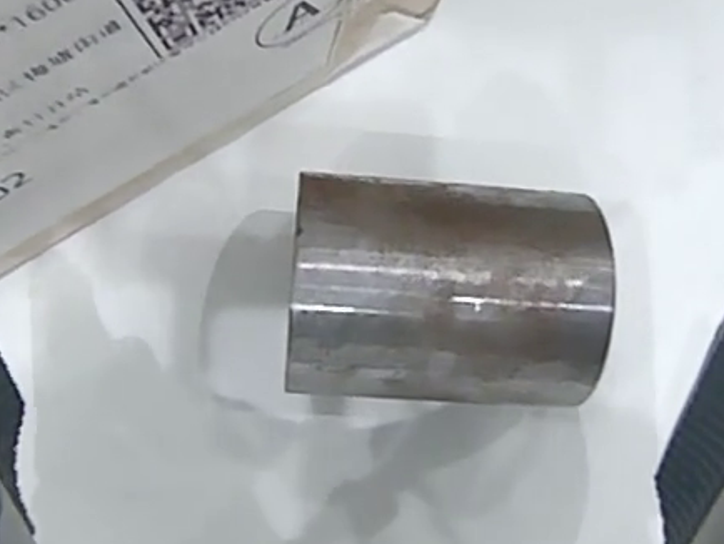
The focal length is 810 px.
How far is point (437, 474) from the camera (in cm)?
15.0
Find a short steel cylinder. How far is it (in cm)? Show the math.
Position in the image: (447, 287)
Edge pixels: (290, 283), (615, 306)
Size in the image = √((615 - 290)² + (306 - 283)²) = 326 px
Real size ≈ 5.1 cm
Distance from the camera = focal length · real size / size in the image = 810 · 5.1 / 326 = 12.7 cm
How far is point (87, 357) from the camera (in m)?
0.14
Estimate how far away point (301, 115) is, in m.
0.16
